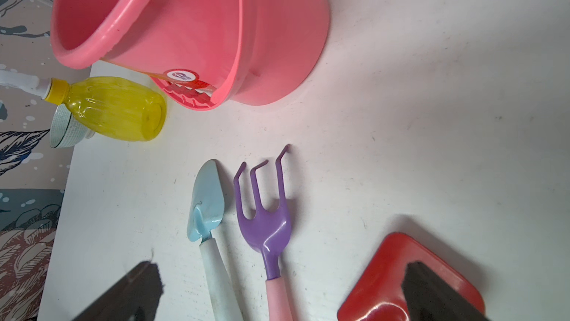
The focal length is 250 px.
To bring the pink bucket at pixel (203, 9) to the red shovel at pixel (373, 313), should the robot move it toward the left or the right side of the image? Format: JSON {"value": "right"}
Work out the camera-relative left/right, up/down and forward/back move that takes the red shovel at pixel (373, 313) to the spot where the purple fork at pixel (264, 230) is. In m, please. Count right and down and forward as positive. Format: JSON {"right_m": -0.086, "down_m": -0.040, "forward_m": 0.051}
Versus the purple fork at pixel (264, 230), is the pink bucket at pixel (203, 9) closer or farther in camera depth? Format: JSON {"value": "closer"}
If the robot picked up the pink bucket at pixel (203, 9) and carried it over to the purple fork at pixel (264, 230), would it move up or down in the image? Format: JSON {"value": "down"}
